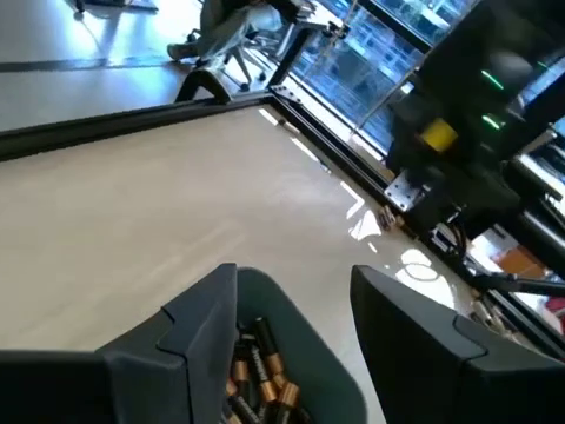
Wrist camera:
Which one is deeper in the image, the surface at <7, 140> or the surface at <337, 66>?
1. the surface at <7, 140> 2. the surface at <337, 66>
2

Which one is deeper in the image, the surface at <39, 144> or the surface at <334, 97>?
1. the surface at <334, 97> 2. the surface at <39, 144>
1

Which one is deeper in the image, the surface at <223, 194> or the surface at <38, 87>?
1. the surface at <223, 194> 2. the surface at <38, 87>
2

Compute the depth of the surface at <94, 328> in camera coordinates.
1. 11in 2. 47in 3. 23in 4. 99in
1

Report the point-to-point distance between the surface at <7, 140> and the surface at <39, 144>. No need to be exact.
1in

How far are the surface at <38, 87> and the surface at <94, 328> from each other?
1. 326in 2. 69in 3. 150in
2

